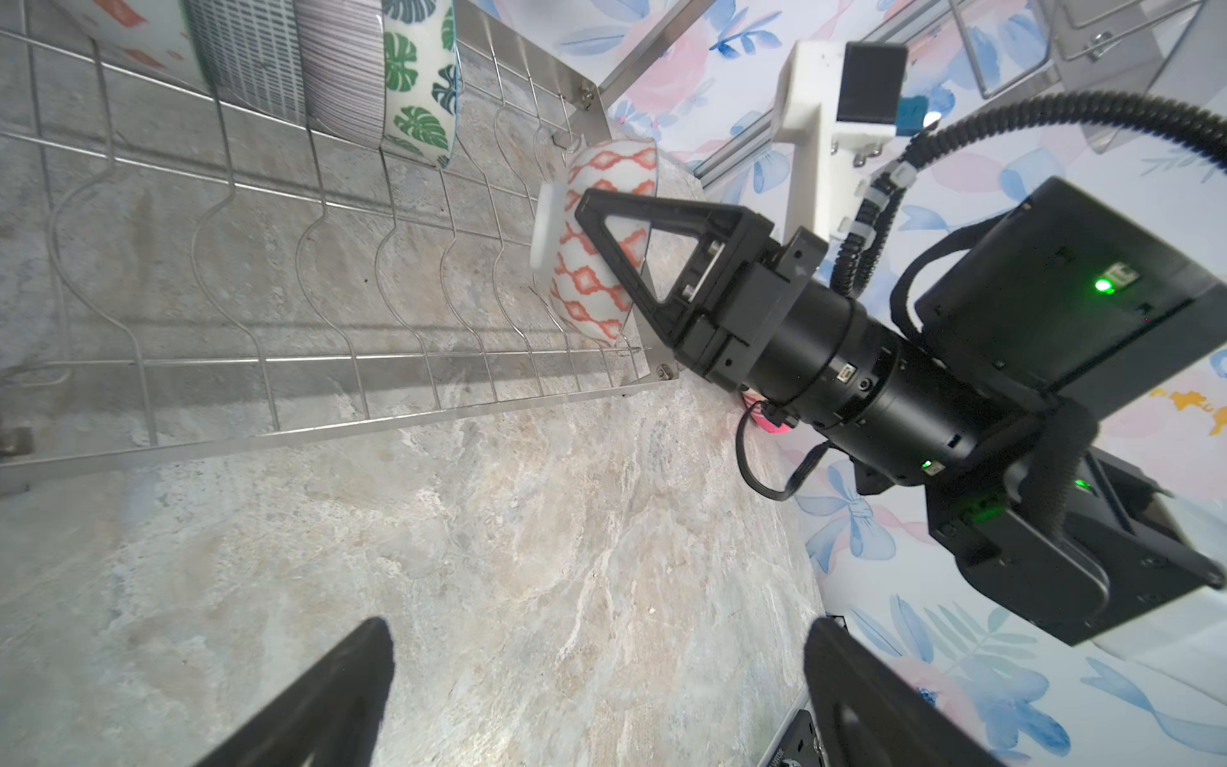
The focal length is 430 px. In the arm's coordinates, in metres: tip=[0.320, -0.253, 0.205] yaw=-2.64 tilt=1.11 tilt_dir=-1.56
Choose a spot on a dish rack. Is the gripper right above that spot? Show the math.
Dish rack: at (275, 286)
Spot straight below the gripper: (338, 625)
Gap right in the image ≈ -0.070 m
Gap up in the image ≈ 0.159 m
Image right, in the arm's axes = (cos(yaw), sin(yaw)) = (cos(-2.64), sin(-2.64)) = (-0.877, -0.481)
Image up, in the arm's axes = (-sin(yaw), cos(yaw)) = (0.481, -0.877)
Move = gap right * image right + gap up * image up = -0.070 * (-0.877, -0.481) + 0.159 * (0.481, -0.877) = (0.138, -0.106) m
New position = tip + move = (0.320, -0.253) + (0.138, -0.106) = (0.458, -0.359) m
Distance to move = sqrt(0.138^2 + (-0.106)^2) = 0.174 m
Lined up (within 0.02 m)? 0.174 >= 0.02, so no
